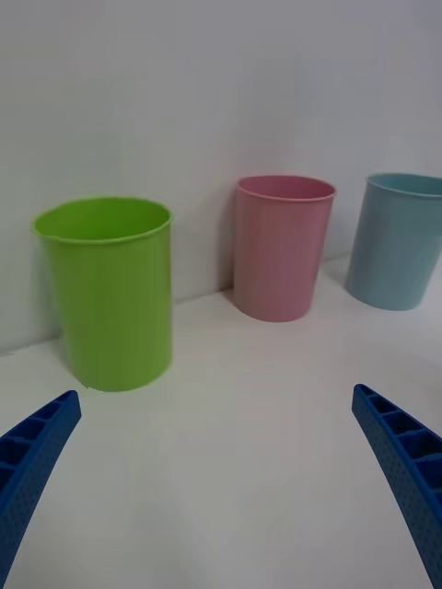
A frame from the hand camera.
direct distance the lime green bin at (114, 294)–the pink bin at (277, 253):
270 mm
point-to-point distance the light blue bin at (397, 244)–the point at (307, 482):
431 mm
Euclidean distance the point at (317, 287) to the point at (371, 495):
440 mm
the light blue bin at (397, 244) observed depth:
618 mm
foreground pick, the point at (307, 482) vs the pink bin at (277, 253):
The point at (307, 482)
the point at (228, 363) to the point at (80, 20) straight line:
477 mm
estimated 3D distance, the point at (79, 327) to the point at (156, 524):
229 mm
camera-to-lime green bin at (114, 294) distance:
408 mm
